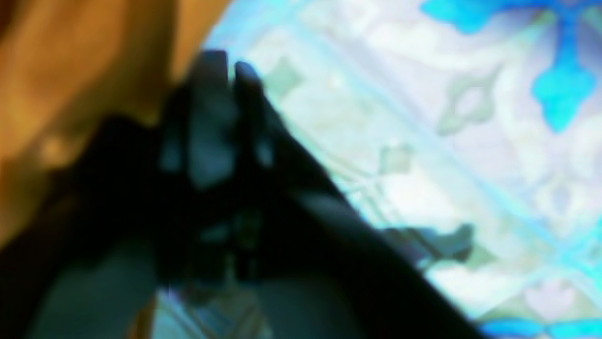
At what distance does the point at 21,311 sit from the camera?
59mm

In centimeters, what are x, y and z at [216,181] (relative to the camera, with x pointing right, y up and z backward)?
(-1.5, -0.2, -9.2)

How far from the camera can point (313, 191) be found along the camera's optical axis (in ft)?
0.28

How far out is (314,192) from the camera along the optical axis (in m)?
0.08

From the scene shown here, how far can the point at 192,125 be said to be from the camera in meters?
0.09

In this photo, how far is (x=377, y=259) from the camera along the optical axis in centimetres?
7.4

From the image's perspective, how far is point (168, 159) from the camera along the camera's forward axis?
90 millimetres

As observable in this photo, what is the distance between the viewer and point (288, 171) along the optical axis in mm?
87

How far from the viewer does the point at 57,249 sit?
6.9 cm

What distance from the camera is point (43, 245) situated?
6.9 cm
